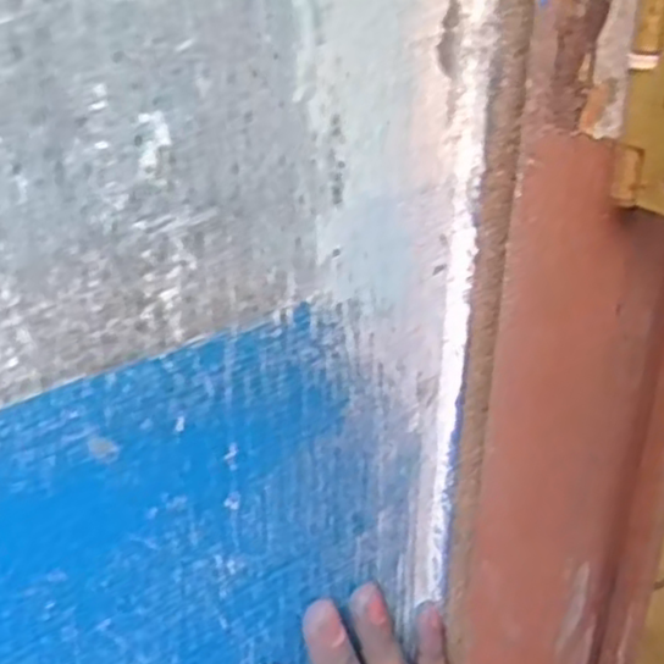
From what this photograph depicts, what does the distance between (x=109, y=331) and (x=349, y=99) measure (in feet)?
0.303

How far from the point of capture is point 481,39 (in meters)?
0.271

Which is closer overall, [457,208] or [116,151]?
[116,151]

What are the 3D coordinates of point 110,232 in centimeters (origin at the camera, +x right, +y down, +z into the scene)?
(-5.1, -2.3, 21.0)

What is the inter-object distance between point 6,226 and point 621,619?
285 mm

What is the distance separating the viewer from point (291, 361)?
26.7cm

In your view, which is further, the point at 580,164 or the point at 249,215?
the point at 580,164

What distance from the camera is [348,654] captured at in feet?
1.039

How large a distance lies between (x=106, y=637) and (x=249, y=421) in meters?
0.072

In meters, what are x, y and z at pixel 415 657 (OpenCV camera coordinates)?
(0.035, 0.134, 0.362)

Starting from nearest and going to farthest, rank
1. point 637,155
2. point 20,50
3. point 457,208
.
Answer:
1. point 20,50
2. point 637,155
3. point 457,208

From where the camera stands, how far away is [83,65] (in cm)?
19.4

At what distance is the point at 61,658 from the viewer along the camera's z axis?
0.240 meters

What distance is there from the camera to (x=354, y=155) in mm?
258

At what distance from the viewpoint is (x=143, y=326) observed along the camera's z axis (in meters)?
0.225

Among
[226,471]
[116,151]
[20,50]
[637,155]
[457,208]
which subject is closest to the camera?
[20,50]

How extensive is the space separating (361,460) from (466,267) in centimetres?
7.5

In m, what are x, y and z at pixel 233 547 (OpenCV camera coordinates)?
(-0.030, 0.067, 0.275)

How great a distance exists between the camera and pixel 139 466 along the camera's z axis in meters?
0.239

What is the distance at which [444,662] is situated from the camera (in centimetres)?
37.3

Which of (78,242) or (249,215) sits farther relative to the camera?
(249,215)

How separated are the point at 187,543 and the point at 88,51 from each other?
138 millimetres

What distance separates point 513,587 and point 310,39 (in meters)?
0.214
